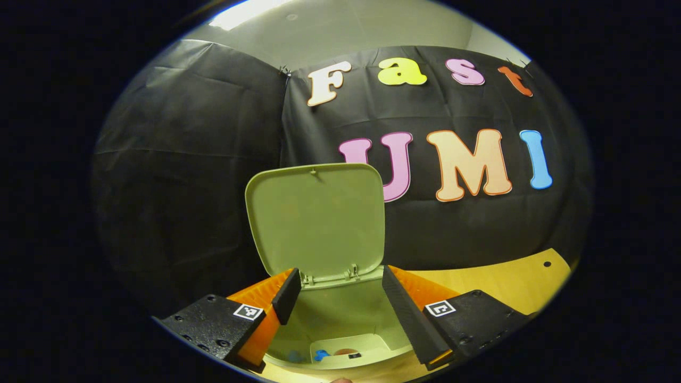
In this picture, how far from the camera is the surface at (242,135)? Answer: 22.4 inches
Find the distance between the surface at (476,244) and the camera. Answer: 19.0 inches
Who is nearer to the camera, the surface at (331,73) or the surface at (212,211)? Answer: the surface at (212,211)
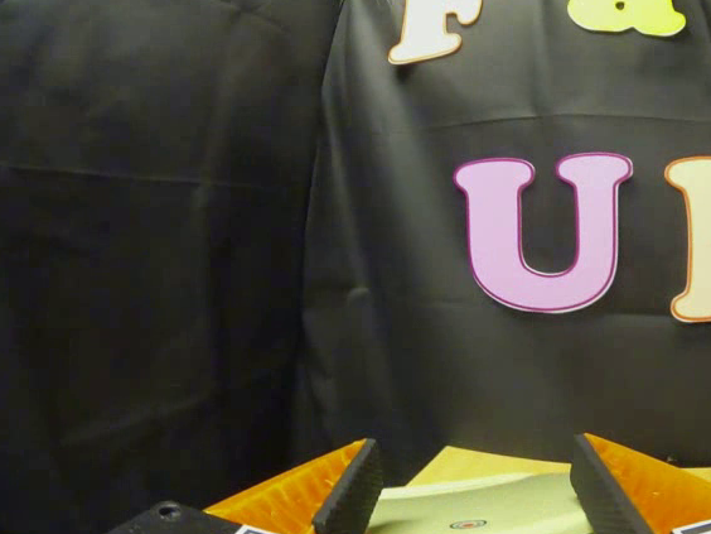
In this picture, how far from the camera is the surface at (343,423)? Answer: 34.4 inches
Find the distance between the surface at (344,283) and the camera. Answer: 32.2 inches
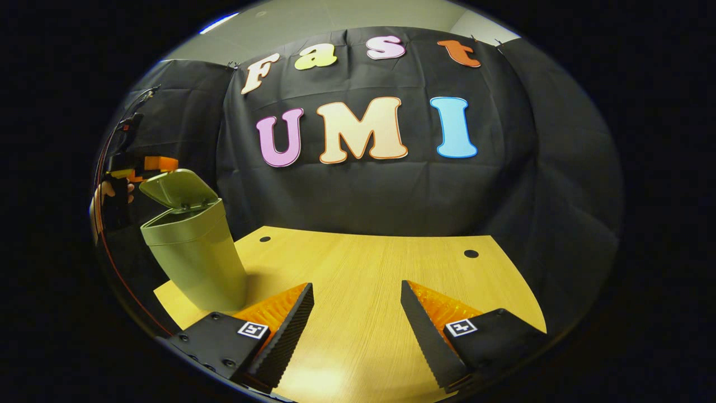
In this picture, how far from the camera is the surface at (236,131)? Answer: 30.8 inches
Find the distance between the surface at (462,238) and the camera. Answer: 25.9 inches
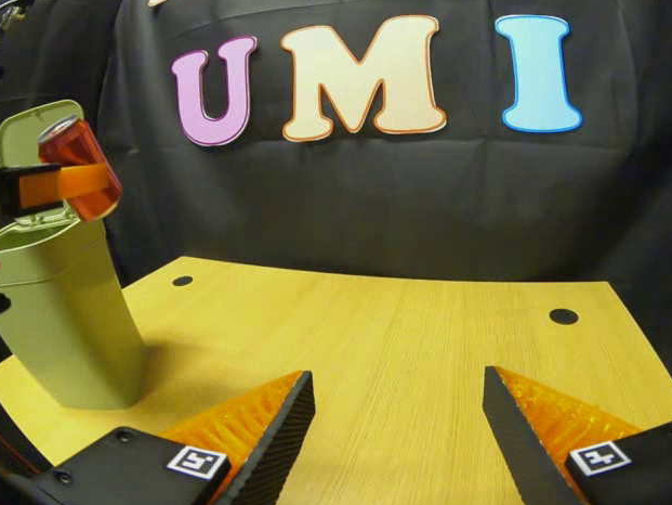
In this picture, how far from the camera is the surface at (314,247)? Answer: 33.7 inches
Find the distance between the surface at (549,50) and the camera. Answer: 20.1 inches
